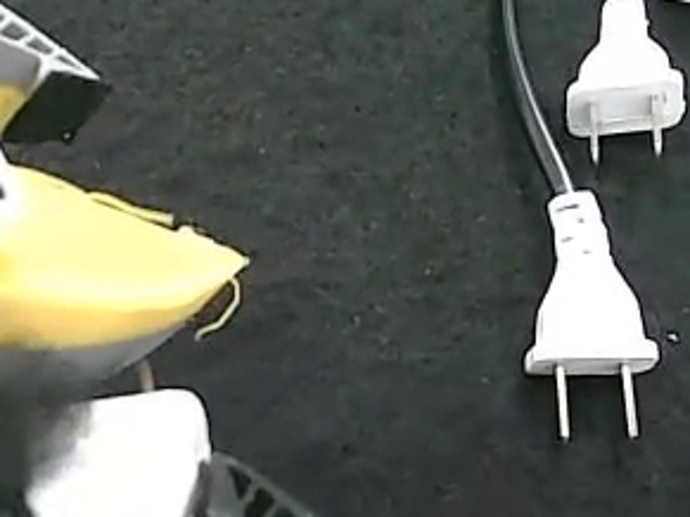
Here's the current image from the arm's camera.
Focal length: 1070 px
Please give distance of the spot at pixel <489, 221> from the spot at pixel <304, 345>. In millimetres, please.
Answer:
52
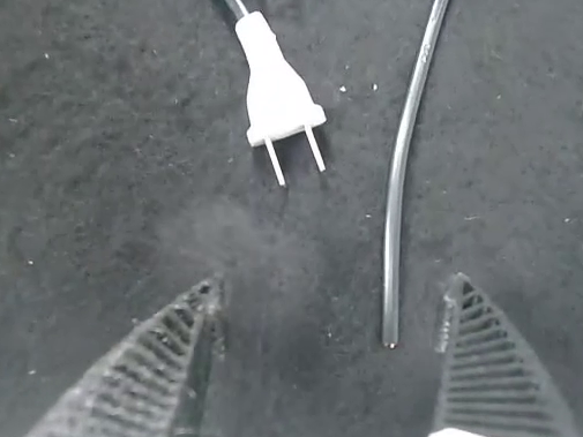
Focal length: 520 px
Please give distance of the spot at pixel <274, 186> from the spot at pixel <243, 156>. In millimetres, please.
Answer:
14
